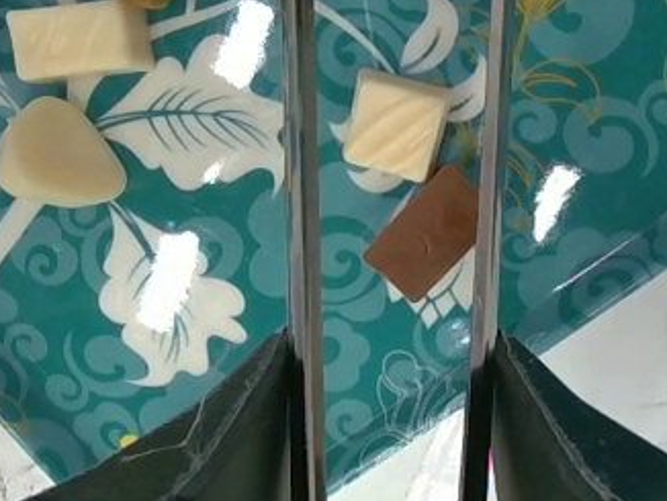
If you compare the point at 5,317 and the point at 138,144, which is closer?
the point at 138,144

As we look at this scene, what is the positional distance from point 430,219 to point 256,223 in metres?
0.055

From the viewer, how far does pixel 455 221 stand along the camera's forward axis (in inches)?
8.46

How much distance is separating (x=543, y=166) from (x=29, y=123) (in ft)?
0.468

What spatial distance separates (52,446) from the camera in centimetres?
26.3

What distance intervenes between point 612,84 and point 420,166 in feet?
0.190

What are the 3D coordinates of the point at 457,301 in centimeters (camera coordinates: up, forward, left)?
(-1.5, 23.6, -3.7)

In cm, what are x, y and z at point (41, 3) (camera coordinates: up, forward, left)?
(7.1, 23.5, 8.3)

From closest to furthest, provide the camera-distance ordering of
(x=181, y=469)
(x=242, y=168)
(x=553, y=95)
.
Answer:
(x=181, y=469) → (x=553, y=95) → (x=242, y=168)

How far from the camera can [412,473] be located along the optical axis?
10.14 inches

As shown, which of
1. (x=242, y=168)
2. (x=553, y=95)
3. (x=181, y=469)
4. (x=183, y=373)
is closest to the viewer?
(x=181, y=469)

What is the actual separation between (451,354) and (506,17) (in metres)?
0.100

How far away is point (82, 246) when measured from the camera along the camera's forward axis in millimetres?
252

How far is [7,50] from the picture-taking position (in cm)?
23.9

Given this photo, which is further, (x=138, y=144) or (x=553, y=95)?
(x=138, y=144)

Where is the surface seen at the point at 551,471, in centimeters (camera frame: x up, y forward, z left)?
(-2.4, 8.5, -2.4)

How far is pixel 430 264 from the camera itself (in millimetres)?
219

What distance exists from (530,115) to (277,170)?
7.4 cm

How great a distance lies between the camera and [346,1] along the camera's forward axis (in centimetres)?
22.0

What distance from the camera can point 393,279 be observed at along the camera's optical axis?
0.223 m

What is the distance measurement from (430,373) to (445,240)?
0.160 feet

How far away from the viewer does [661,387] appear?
236 millimetres
